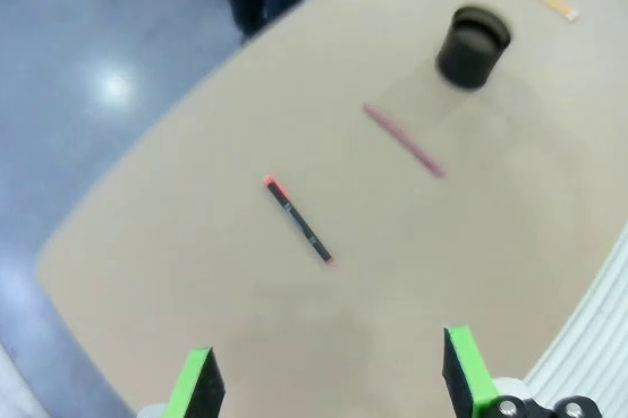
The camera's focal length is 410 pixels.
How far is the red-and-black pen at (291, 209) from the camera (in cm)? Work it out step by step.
True size ≈ 13.8 cm
Opposite edges: (266, 176), (332, 264)
Apparent size = √((332 - 266)² + (264 - 176)²) = 110 px
Distance from the camera = focal length × true size / apparent size = 410 × 13.8 / 110 = 51.4 cm
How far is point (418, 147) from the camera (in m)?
0.528
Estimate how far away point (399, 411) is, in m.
0.467
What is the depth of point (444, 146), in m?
0.530
